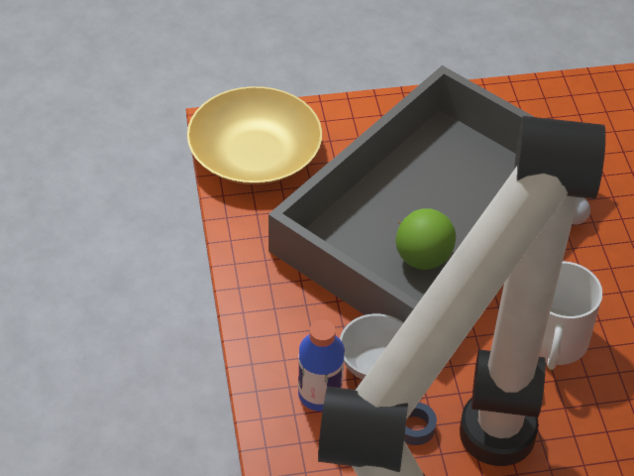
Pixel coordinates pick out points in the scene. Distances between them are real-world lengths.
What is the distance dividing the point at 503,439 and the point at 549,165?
487 mm

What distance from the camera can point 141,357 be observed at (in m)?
2.712

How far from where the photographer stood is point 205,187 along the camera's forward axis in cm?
198.6

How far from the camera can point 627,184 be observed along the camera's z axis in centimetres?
200.7

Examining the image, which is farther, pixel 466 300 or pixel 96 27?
pixel 96 27

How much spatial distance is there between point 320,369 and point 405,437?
0.137 meters

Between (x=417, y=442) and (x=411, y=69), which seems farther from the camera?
(x=411, y=69)

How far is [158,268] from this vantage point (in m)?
2.856

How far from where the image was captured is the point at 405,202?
1972 mm

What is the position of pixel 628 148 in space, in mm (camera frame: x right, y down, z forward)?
(450, -129, 2054)

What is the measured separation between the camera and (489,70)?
3.257 m

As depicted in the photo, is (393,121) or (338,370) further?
(393,121)

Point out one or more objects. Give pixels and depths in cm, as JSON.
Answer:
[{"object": "bowl", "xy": [255, 135], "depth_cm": 204.9}, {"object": "mug", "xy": [571, 301], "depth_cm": 183.4}]

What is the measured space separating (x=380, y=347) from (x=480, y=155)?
0.376 m

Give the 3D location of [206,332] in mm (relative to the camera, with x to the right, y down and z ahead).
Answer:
(-214, 183, 2754)

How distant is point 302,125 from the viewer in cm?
204.2

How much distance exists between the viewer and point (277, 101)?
6.769 ft

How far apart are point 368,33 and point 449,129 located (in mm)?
1307
